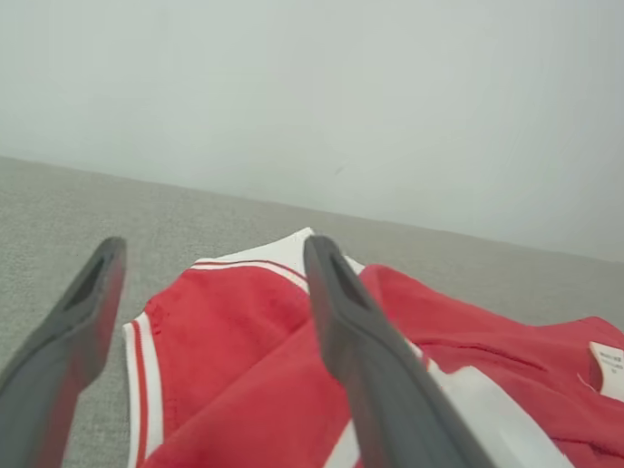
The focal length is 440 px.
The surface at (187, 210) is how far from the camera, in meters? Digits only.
0.384
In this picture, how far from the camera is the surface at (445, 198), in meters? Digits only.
0.725
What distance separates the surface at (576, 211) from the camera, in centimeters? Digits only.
80.1
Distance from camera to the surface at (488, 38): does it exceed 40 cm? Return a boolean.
true
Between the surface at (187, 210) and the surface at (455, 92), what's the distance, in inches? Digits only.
16.9
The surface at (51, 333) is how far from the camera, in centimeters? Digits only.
7.1
